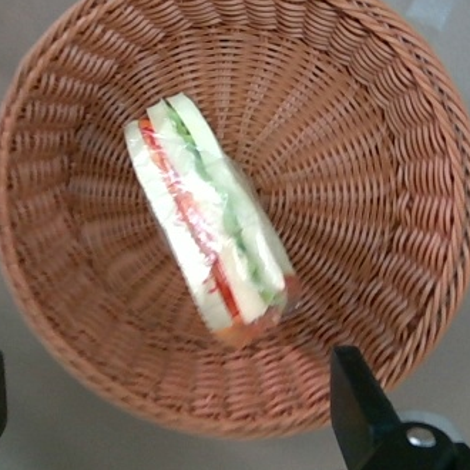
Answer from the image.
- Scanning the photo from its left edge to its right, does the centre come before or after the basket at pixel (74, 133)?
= after
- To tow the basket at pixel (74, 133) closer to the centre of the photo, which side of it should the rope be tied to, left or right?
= right
